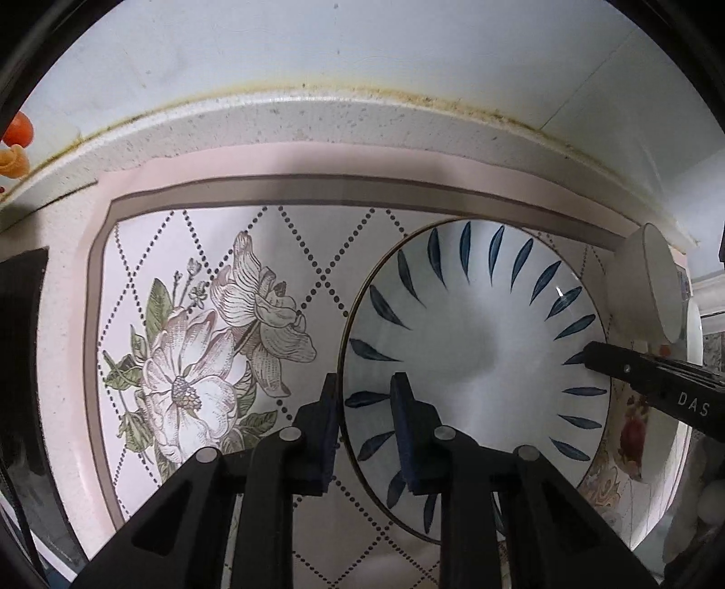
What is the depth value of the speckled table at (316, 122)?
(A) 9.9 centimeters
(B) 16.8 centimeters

(B) 16.8 centimeters

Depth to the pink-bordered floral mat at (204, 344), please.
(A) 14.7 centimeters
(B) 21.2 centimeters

(A) 14.7 centimeters

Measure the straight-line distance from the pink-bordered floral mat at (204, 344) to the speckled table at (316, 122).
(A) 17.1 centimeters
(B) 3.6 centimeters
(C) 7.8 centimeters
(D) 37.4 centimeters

(A) 17.1 centimeters

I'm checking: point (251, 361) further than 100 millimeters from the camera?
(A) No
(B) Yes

(B) Yes

